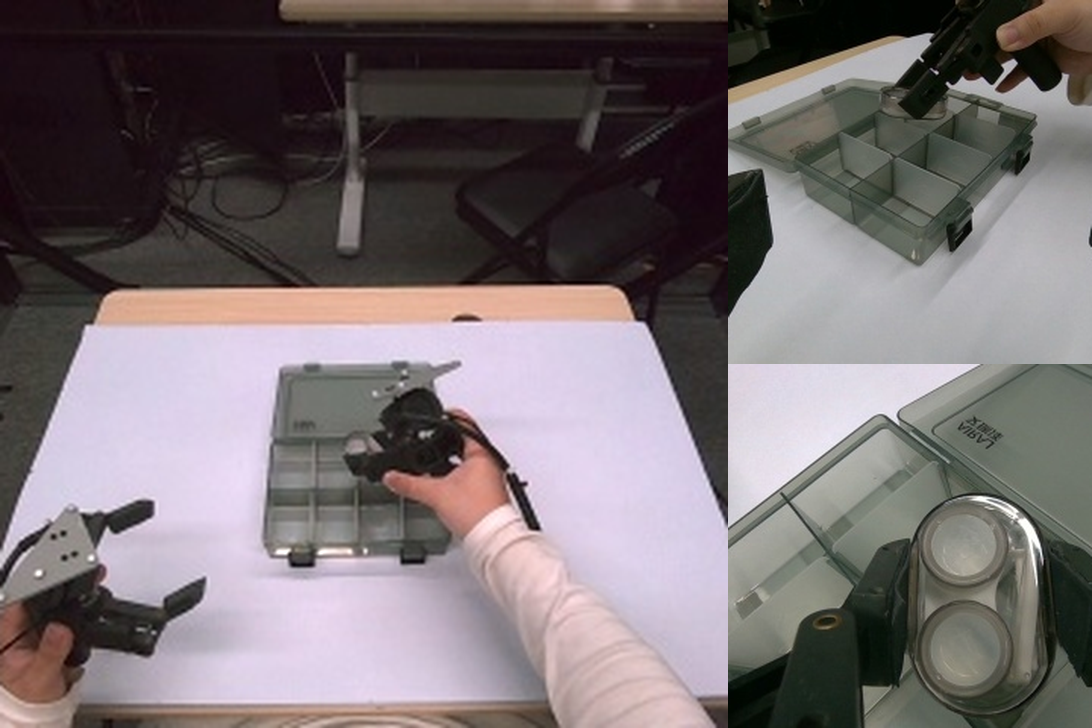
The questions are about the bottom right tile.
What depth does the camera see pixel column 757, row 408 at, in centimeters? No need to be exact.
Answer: 27 cm.
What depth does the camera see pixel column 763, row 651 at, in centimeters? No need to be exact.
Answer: 15 cm.
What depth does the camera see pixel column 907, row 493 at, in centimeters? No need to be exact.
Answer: 15 cm.
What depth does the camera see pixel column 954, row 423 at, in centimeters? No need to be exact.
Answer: 19 cm.
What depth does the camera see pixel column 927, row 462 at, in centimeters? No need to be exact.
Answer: 16 cm.
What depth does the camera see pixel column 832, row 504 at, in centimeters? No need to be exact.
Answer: 19 cm.
